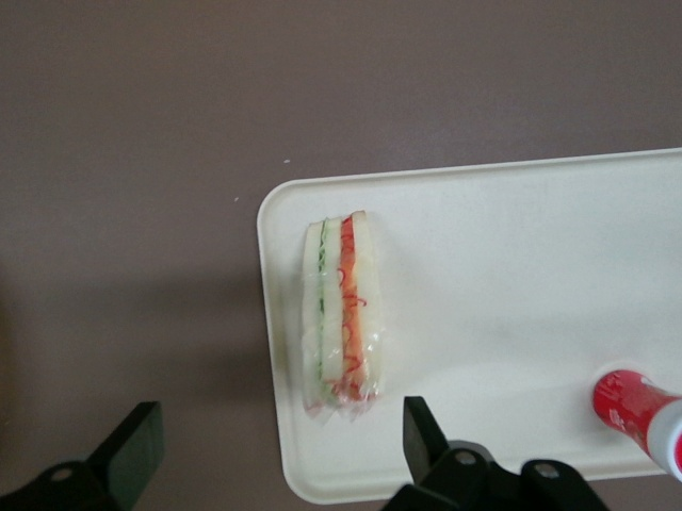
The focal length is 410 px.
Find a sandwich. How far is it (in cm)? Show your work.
Pixel: (343, 310)
Edge pixels: (302, 311), (380, 311)
Span in pixels = 380 - 302 = 78 px
True span ≈ 5.1 cm
Depth = focal length * true span / span in pixels = 410 * 5.1 / 78 = 26.8 cm
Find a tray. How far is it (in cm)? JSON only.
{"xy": [510, 278], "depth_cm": 33.6}
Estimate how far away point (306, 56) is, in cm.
32.5
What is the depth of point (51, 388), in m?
0.34
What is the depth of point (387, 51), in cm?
32.5
